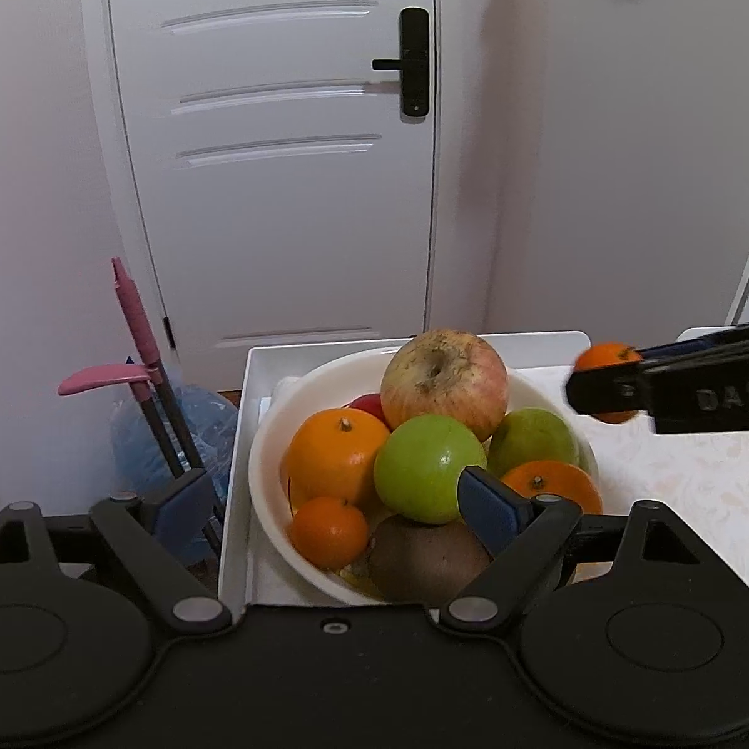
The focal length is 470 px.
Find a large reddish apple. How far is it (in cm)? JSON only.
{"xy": [444, 382], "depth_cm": 23.1}
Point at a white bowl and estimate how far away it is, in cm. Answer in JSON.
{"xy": [268, 437], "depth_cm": 26.3}
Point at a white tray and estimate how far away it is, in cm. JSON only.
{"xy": [243, 462], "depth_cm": 25.1}
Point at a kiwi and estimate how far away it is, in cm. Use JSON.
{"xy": [427, 552], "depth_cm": 19.4}
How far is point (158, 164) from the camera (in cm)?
101.3
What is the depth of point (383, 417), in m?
0.28
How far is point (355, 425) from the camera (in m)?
0.24
